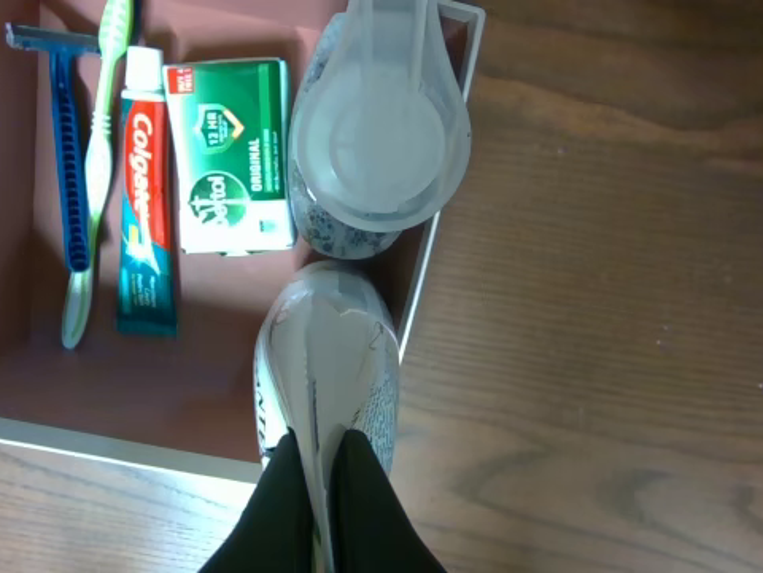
Query: The red Colgate toothpaste tube: how long?
[A] 0.220 m
[B] 0.144 m
[C] 0.509 m
[D] 0.334 m
Result: B
Query: In the real world, how wide is the red Colgate toothpaste tube in meters?
Result: 0.024 m
Query: Is the toothbrush at pixel [115, 24] nearer to the camera than the red Colgate toothpaste tube, or the other way round?
[A] the red Colgate toothpaste tube
[B] the toothbrush
Result: B
